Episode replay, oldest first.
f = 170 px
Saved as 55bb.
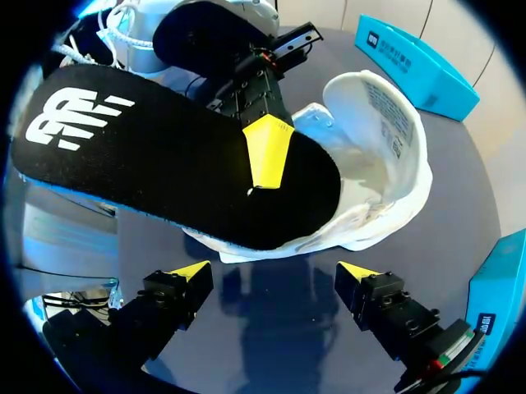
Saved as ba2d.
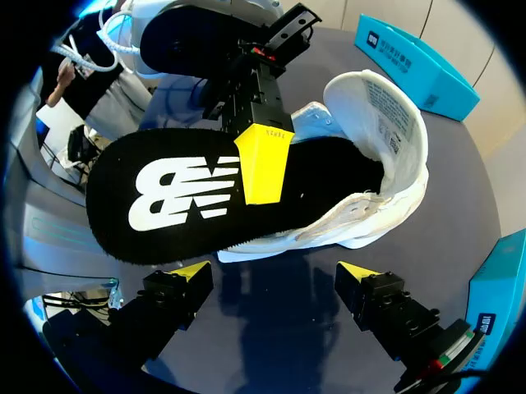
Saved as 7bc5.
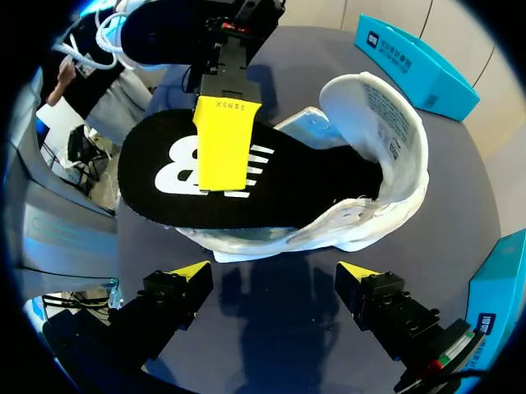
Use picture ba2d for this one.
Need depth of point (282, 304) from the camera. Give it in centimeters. The depth is 17.2 cm.
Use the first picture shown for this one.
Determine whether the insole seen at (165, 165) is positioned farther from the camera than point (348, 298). No
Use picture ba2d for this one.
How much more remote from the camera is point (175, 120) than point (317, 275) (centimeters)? I'd say 8.5 cm.
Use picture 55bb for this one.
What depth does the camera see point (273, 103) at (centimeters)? Maybe 8.4 cm.
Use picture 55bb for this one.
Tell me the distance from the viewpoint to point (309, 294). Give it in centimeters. 17.4 cm or so.
